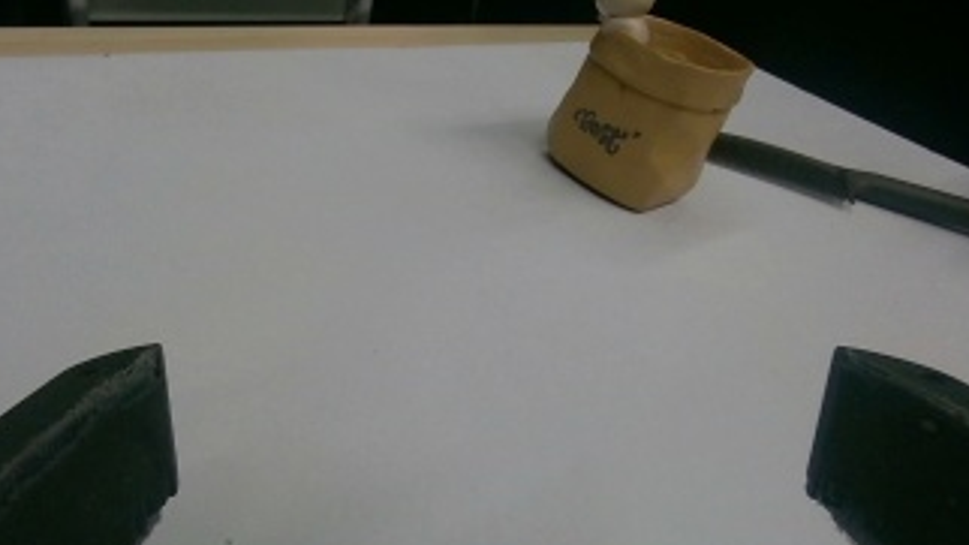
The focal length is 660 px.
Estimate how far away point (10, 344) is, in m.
0.193
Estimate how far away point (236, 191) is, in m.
0.280
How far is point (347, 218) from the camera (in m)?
0.283
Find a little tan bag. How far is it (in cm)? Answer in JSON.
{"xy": [651, 94], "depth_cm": 30.8}
